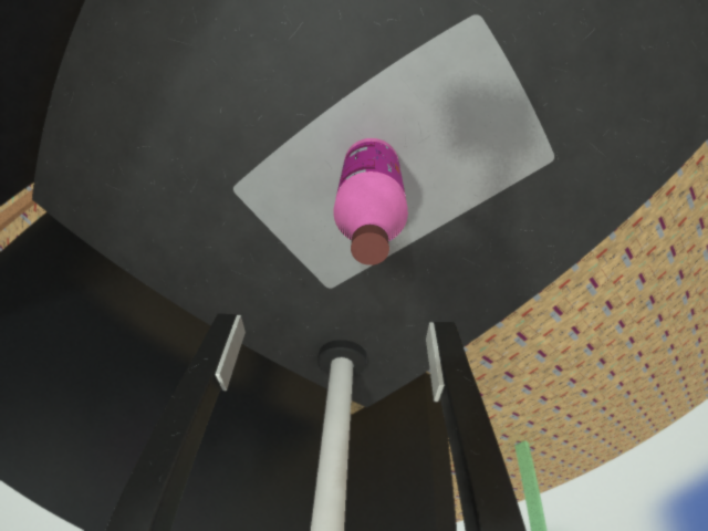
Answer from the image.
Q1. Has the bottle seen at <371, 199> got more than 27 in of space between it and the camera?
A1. no

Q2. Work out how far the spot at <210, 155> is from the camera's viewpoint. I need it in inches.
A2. approximately 17.1 in

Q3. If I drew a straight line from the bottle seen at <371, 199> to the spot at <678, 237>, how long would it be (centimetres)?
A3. approximately 199.3 cm

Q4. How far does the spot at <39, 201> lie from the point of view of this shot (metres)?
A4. approximately 0.478 m

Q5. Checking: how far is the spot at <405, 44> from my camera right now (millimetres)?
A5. approximately 347 mm

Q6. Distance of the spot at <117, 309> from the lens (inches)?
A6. approximately 23.4 in

